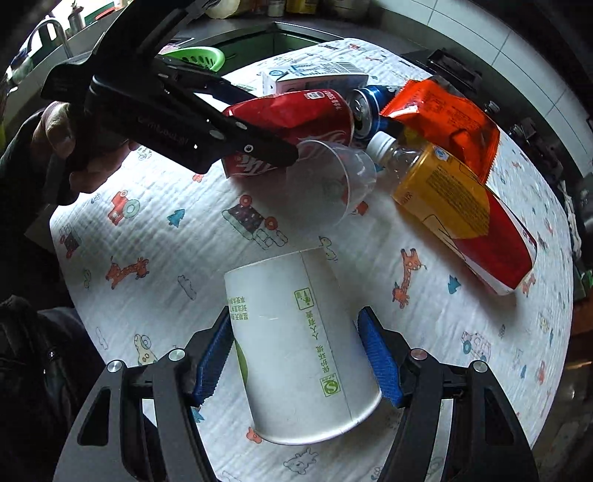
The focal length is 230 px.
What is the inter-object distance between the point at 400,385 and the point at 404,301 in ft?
0.374

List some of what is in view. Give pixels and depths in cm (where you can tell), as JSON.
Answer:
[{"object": "white paper cup", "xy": [297, 345], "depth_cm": 8.3}, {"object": "clear plastic cup", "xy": [334, 182]}, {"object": "orange label", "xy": [445, 200], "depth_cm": 14.1}]

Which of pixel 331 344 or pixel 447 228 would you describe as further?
pixel 447 228

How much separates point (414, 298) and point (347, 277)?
6.2 cm

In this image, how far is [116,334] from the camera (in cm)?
13.6

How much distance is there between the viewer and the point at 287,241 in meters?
0.176

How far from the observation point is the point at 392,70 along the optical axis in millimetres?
330

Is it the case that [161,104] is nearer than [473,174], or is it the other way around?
[161,104]

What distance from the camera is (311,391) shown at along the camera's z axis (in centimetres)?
7.8

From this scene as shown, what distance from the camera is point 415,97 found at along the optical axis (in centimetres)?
14.0

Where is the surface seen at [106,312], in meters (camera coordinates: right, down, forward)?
(-0.162, 0.051, 0.141)

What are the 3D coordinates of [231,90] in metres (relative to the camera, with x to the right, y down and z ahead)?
(-0.054, -0.138, 0.153)

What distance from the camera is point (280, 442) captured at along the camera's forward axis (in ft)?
0.244

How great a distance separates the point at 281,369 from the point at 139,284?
0.142 meters

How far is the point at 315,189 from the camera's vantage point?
7.67 inches

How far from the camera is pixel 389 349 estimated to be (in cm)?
7.9

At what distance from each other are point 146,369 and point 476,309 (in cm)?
25.5

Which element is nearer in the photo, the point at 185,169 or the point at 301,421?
the point at 301,421
